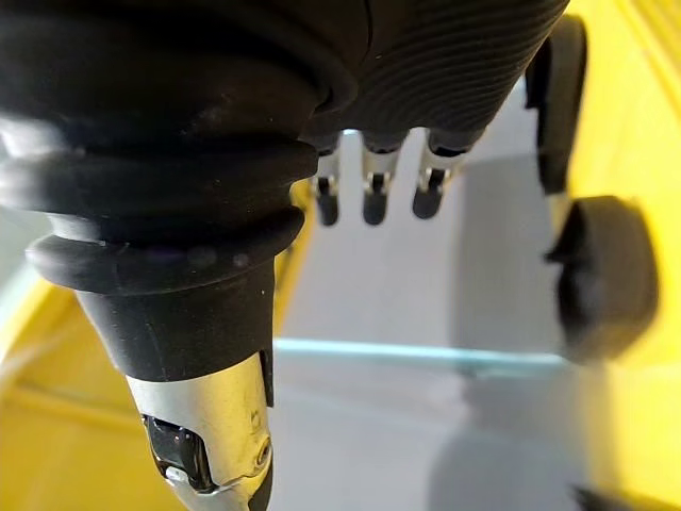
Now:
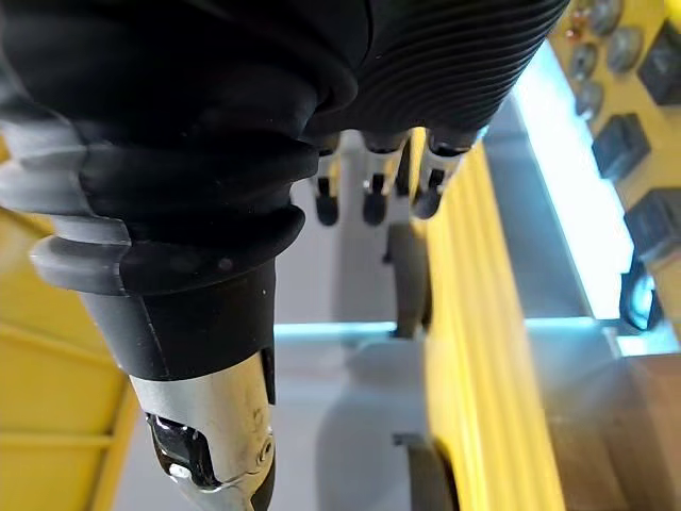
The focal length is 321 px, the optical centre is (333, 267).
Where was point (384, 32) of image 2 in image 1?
on the gripper
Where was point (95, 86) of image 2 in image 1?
on the gripper
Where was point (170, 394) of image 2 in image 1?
on the gripper
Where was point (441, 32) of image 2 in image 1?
on the gripper
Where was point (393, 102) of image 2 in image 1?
on the gripper
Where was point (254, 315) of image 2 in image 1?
on the gripper
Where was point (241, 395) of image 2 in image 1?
on the gripper
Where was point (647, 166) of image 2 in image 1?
out of view
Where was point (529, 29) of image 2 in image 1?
on the gripper
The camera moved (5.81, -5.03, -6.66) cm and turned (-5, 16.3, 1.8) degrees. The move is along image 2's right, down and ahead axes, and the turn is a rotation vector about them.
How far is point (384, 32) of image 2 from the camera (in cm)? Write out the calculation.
Match in image 1: it moves with the camera, so can't triangulate
Depth ≈ 6.3 cm
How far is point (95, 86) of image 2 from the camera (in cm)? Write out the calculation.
Match in image 1: it moves with the camera, so can't triangulate
Depth ≈ 4.1 cm
